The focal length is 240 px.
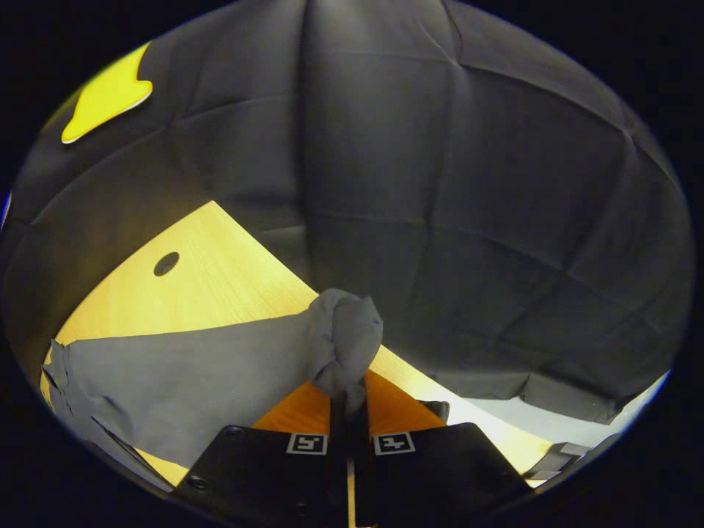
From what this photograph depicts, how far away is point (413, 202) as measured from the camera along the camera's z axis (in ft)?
1.439

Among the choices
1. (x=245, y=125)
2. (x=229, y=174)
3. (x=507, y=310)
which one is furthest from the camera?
(x=507, y=310)

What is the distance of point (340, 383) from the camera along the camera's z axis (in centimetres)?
11.3

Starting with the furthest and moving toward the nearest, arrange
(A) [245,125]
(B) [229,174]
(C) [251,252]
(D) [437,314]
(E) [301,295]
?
(D) [437,314] > (B) [229,174] > (A) [245,125] > (C) [251,252] > (E) [301,295]

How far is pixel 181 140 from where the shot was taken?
280mm

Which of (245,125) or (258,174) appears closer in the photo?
(245,125)

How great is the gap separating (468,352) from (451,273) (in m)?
0.359

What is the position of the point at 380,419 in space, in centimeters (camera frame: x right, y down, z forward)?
(1.4, 7.6, 8.1)

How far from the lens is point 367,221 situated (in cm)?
50.6

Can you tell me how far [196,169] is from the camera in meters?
0.352

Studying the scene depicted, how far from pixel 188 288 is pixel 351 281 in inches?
17.72

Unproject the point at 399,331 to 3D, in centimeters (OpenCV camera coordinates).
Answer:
(15.7, 24.9, 73.2)

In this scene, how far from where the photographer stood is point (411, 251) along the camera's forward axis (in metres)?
0.523

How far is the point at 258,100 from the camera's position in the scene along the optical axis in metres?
0.325

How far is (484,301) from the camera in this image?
1.704 feet

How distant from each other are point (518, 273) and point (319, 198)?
0.487 m

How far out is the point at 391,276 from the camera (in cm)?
59.4

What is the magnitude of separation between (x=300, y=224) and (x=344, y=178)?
202mm

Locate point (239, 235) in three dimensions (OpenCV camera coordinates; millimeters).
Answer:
(-175, -52, 335)

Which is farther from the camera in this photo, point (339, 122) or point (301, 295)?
point (339, 122)

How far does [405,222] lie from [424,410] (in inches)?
17.16

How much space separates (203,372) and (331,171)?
1.457 feet

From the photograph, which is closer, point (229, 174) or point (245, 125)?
point (245, 125)
